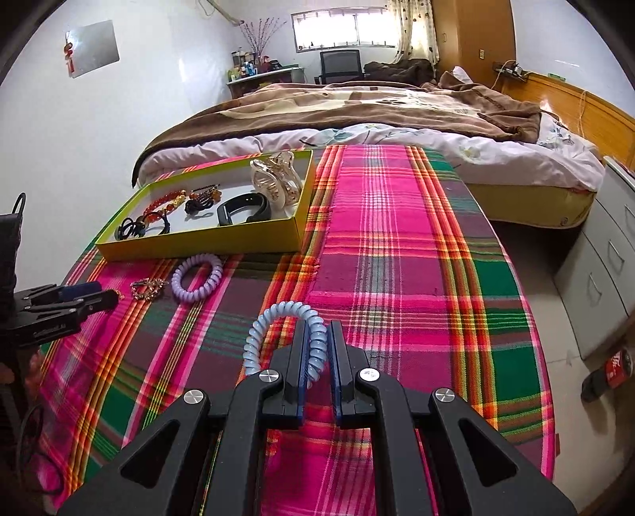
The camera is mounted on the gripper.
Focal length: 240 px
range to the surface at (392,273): 0.175 m
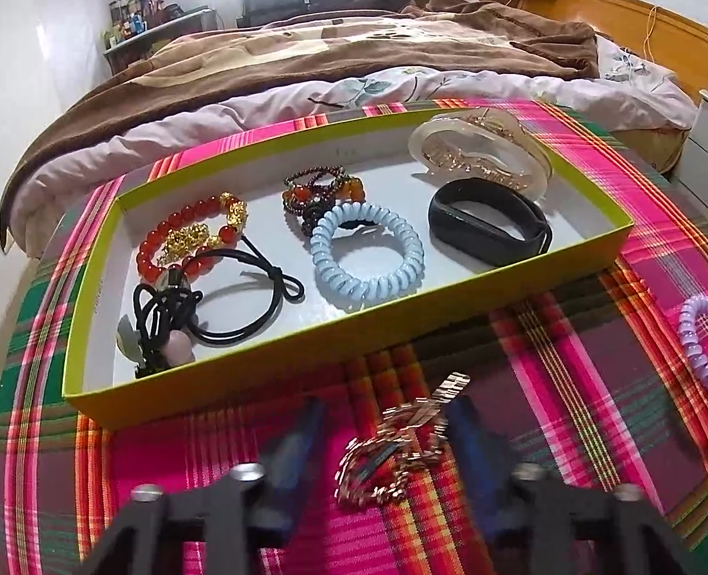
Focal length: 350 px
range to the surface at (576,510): 0.054 m
